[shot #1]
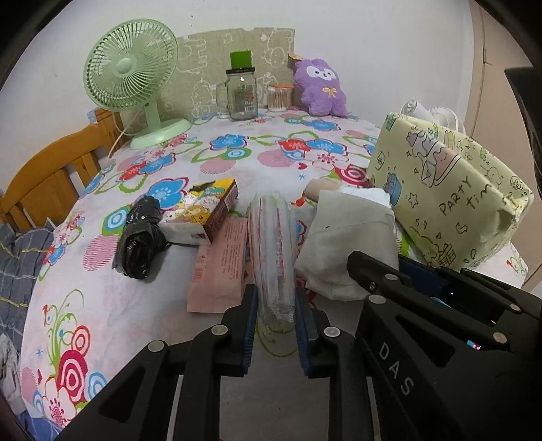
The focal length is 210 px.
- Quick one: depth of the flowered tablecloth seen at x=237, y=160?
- In camera coordinates, the flowered tablecloth seen at x=237, y=160 has a depth of 29.4 cm.
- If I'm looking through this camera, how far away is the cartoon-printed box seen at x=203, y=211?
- Seen from the camera, the cartoon-printed box seen at x=203, y=211 lies at a depth of 16.4 cm.
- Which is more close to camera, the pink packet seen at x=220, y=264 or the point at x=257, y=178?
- Looking at the pink packet seen at x=220, y=264 and the point at x=257, y=178, the camera sits closer to the pink packet seen at x=220, y=264.
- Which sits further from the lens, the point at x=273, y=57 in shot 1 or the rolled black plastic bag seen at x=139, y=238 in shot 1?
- Between the rolled black plastic bag seen at x=139, y=238 in shot 1 and the point at x=273, y=57 in shot 1, the more distant from the lens is the point at x=273, y=57 in shot 1.
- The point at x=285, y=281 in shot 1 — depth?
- The camera is separated from the point at x=285, y=281 in shot 1 by 11.8 cm.
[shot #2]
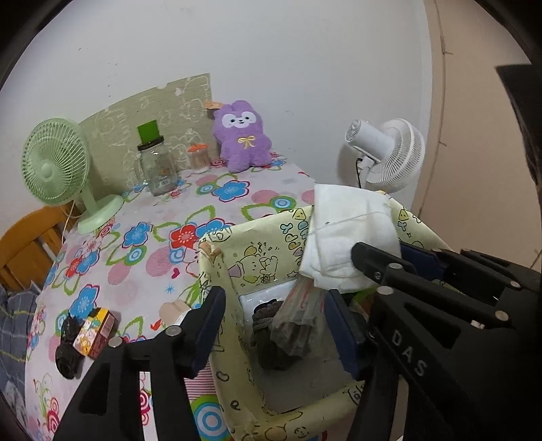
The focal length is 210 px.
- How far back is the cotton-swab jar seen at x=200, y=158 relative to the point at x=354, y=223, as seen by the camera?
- The difference in camera distance, the cotton-swab jar seen at x=200, y=158 minus the point at x=354, y=223, is 37.0 cm.
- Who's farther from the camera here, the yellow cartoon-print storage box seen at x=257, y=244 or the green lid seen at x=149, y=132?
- Of the yellow cartoon-print storage box seen at x=257, y=244 and the green lid seen at x=149, y=132, the camera is farther from the green lid.
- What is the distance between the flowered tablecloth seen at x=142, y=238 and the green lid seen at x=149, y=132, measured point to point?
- As the crow flies, the flowered tablecloth seen at x=142, y=238 to the green lid seen at x=149, y=132 is 25.3 cm.
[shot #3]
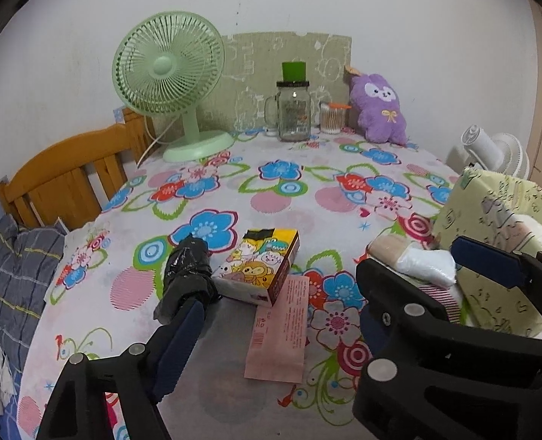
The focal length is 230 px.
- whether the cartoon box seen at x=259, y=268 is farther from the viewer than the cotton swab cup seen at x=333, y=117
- No.
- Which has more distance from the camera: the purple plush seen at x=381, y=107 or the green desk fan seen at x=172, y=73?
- Out of the green desk fan seen at x=172, y=73 and the purple plush seen at x=381, y=107, the one further from the camera is the purple plush.
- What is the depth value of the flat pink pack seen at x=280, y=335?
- Measured from the camera, the flat pink pack seen at x=280, y=335 is 15.0 cm away.
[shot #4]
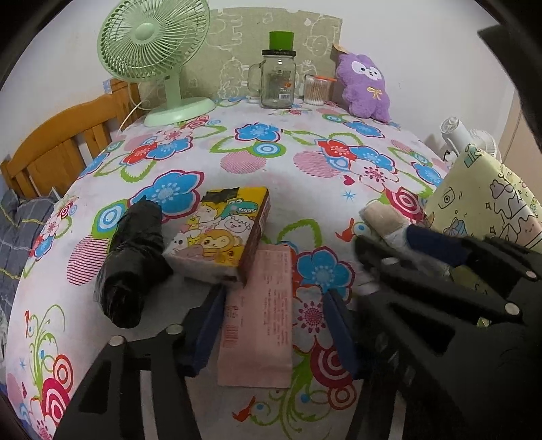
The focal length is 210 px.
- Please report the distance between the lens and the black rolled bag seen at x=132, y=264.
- The black rolled bag seen at x=132, y=264 lies at roughly 8.8 cm from the camera.
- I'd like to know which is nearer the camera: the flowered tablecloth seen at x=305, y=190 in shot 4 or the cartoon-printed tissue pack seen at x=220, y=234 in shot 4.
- Of the flowered tablecloth seen at x=305, y=190 in shot 4 and the cartoon-printed tissue pack seen at x=220, y=234 in shot 4, the lower depth value goes to the cartoon-printed tissue pack.
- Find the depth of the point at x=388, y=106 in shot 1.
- The point at x=388, y=106 in shot 1 is at a depth of 63.6 cm.
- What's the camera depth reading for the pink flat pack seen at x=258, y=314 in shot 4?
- The distance from the camera to the pink flat pack seen at x=258, y=314 in shot 4 comes out to 10.7 cm.
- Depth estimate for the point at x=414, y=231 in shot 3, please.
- The point at x=414, y=231 in shot 3 lies at roughly 24.3 cm from the camera.
